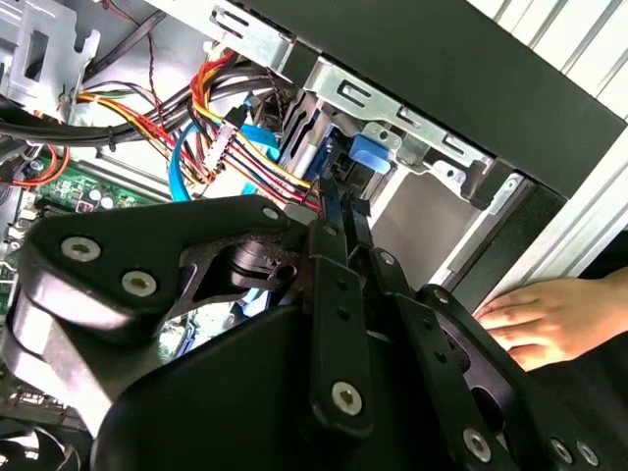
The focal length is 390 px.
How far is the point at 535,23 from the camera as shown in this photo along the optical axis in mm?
295

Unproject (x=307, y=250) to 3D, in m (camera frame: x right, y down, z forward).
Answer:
(-0.001, 0.005, 0.108)

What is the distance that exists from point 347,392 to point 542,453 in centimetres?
4.6

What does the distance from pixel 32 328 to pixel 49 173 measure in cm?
24.2

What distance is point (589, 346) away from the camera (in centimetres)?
39.6

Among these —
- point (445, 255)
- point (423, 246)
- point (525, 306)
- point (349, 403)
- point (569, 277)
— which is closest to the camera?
point (349, 403)

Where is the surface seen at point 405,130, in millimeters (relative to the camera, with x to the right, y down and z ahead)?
(35, -39, 146)

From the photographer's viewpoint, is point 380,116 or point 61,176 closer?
point 380,116

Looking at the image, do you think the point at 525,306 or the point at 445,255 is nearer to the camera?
the point at 445,255

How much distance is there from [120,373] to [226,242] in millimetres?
39

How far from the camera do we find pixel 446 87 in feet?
0.45

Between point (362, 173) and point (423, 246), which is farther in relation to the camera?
point (423, 246)

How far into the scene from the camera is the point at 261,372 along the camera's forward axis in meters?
0.07

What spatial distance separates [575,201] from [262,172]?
0.35 metres

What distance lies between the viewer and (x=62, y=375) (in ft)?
0.23

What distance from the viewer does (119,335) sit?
66mm

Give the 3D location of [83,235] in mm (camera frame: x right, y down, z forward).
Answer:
(-42, 0, 71)

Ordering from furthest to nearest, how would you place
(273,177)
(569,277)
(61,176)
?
(569,277) → (61,176) → (273,177)

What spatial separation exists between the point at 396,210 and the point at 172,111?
6.50 inches

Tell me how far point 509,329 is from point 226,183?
31.3 cm

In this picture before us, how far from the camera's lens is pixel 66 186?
11.37 inches

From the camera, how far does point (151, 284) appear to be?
0.07m

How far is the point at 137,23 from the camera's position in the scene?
0.834 ft
